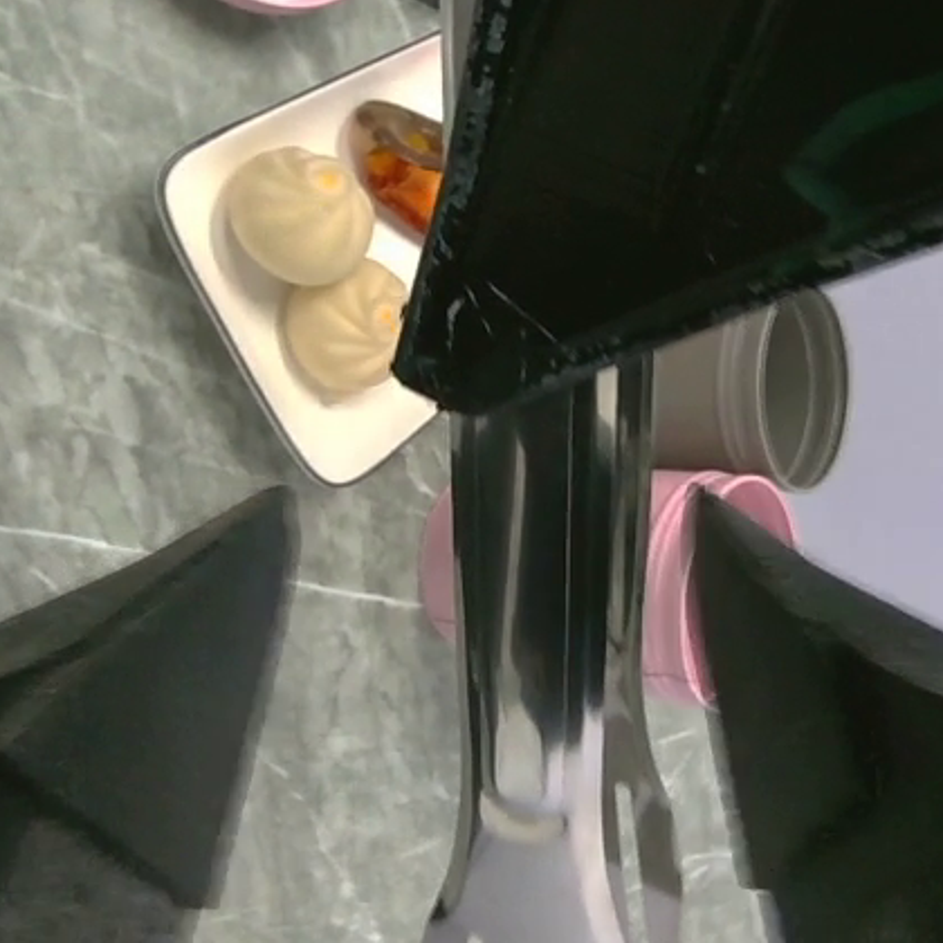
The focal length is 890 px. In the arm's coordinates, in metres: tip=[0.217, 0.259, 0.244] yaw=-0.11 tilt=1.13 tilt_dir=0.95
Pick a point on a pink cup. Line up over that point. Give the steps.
Pink cup: pixel (674, 667)
Going straight down, the gripper lands at: (23, 465)
Gap right in the picture ≈ 0.198 m
Gap up in the picture ≈ -0.082 m
Picture right, in the arm's axes = (cos(yaw), sin(yaw)) = (cos(-0.11), sin(-0.11)) = (0.994, -0.110)
Picture up, in the arm's axes = (-sin(yaw), cos(yaw)) = (0.110, 0.994)
Move = gap right · picture right + gap up · picture up = 0.198 · (0.994, -0.110) + (-0.082) · (0.110, 0.994) = (0.188, -0.103) m
New position = tip + move = (0.217, 0.259) + (0.188, -0.103) = (0.405, 0.156) m
Length of the move = √(0.188² + (-0.103)²) = 0.214 m
Already lined up (within 0.02 m)? 0.214 ≥ 0.02, so no
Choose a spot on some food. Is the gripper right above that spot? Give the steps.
Food: pixel (301, 214)
Going straight down, the gripper lands at: (23, 465)
Gap right in the picture ≈ 0.080 m
Gap up in the picture ≈ 0.095 m
Picture right, in the arm's axes = (cos(yaw), sin(yaw)) = (cos(-0.11), sin(-0.11)) = (0.994, -0.110)
Picture up, in the arm's axes = (-sin(yaw), cos(yaw)) = (0.110, 0.994)
Move = gap right · picture right + gap up · picture up = 0.080 · (0.994, -0.110) + 0.095 · (0.110, 0.994) = (0.090, 0.086) m
New position = tip + move = (0.217, 0.259) + (0.090, 0.086) = (0.307, 0.345) m
Length of the move = √(0.090² + 0.086²) = 0.124 m
Lined up (within 0.02 m)? 0.124 ≥ 0.02, so no
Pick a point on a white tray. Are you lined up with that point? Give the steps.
White tray: pixel (342, 438)
Going straight down, the gripper lands at: (23, 465)
Gap right in the picture ≈ 0.127 m
Gap up in the picture ≈ 0.009 m
Picture right, in the arm's axes = (cos(yaw), sin(yaw)) = (cos(-0.11), sin(-0.11)) = (0.994, -0.110)
Picture up, in the arm's axes = (-sin(yaw), cos(yaw)) = (0.110, 0.994)
Move = gap right · picture right + gap up · picture up = 0.127 · (0.994, -0.110) + 0.009 · (0.110, 0.994) = (0.127, -0.005) m
New position = tip + move = (0.217, 0.259) + (0.127, -0.005) = (0.344, 0.254) m
Length of the move = √(0.127² + (-0.005)²) = 0.127 m
Lined up (within 0.02 m)? 0.127 ≥ 0.02, so no
